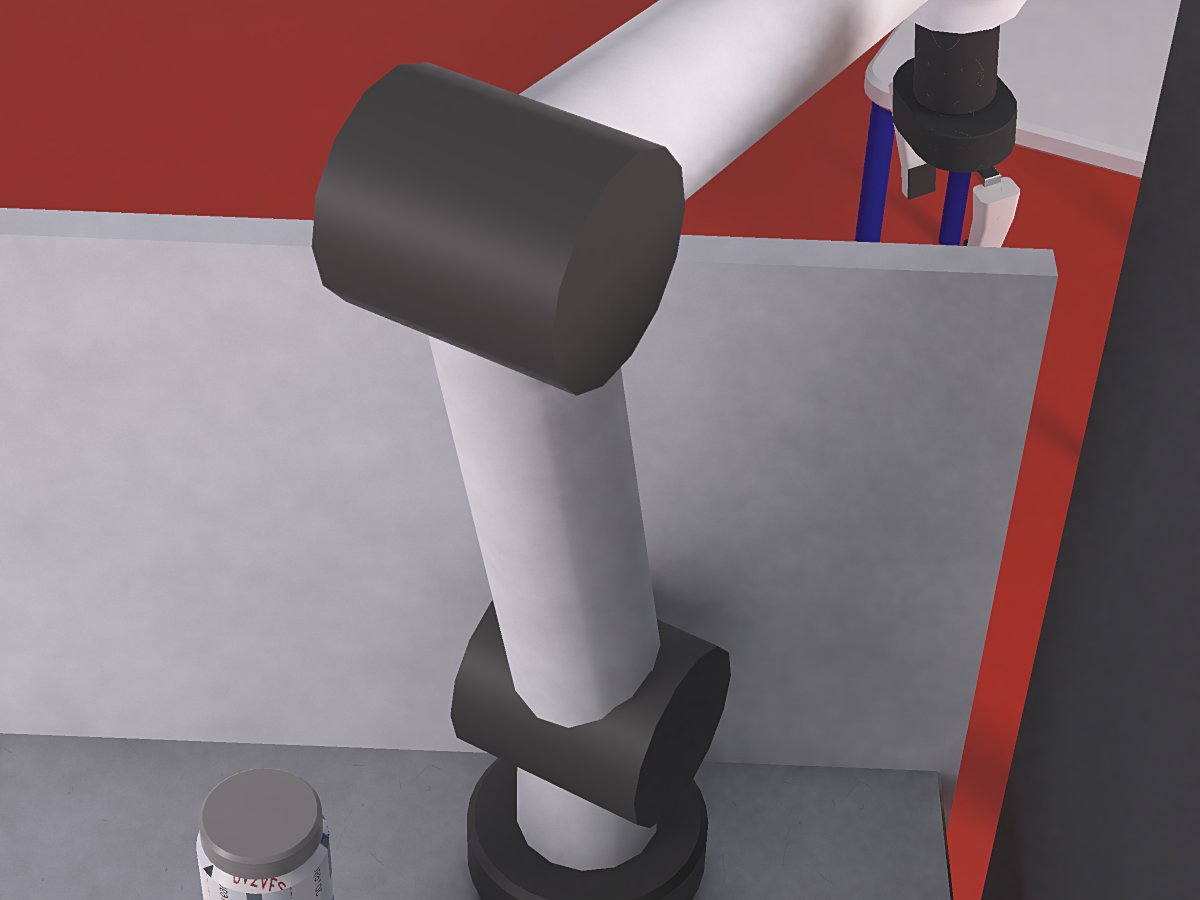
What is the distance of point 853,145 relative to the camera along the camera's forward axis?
10.201ft

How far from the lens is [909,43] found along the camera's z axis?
7.993ft

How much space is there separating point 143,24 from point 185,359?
2.34 m

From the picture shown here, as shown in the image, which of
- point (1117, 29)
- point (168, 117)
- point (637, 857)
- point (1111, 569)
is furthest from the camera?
point (168, 117)

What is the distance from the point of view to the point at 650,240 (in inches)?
32.96

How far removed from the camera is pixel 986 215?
128.0 centimetres

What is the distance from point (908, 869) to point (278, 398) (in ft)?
1.36

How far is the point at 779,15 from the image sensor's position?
0.96 m

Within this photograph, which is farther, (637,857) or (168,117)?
(168,117)

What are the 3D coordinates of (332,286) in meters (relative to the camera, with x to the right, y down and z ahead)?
(-0.099, -0.060, 0.845)

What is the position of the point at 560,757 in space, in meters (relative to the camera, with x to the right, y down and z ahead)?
(-0.019, 0.145, 1.077)

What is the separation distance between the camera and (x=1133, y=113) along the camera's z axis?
2.35m

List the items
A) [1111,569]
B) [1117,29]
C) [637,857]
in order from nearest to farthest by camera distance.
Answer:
[1111,569], [637,857], [1117,29]

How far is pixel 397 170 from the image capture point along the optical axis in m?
0.81

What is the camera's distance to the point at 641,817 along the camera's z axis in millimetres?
1083

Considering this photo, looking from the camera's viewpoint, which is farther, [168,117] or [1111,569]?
[168,117]

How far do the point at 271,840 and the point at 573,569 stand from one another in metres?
0.20

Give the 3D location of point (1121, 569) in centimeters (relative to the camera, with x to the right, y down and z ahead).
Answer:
(23.3, 5.3, 102.0)

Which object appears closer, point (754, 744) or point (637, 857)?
point (637, 857)

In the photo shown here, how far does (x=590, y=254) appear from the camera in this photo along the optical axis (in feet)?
2.61

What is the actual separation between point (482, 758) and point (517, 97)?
50.8 centimetres

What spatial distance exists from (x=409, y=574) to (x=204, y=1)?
7.713 feet

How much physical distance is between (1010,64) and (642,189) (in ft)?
5.51
